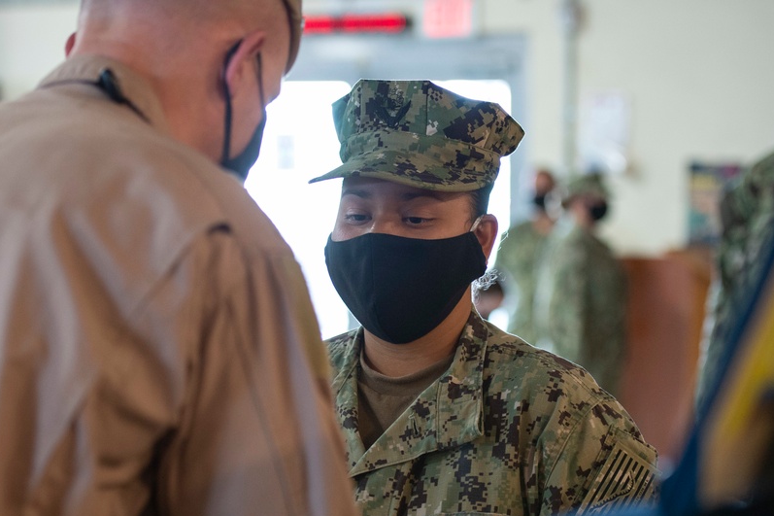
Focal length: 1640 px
Nearer to camera: the camouflage patrol cap located at <420, 136>, or the surface at <218, 204>?
(1) the surface at <218, 204>
(2) the camouflage patrol cap located at <420, 136>
(1) the surface at <218, 204>
Nearer to camera: the surface at <766, 498>, or the surface at <203, 317>?
(1) the surface at <203, 317>
(2) the surface at <766, 498>
(2) the surface at <766, 498>
Nearer to camera: the surface at <140, 17>, or the black face mask located at <403, 281>?
(1) the surface at <140, 17>
(2) the black face mask located at <403, 281>
(1) the surface at <140, 17>
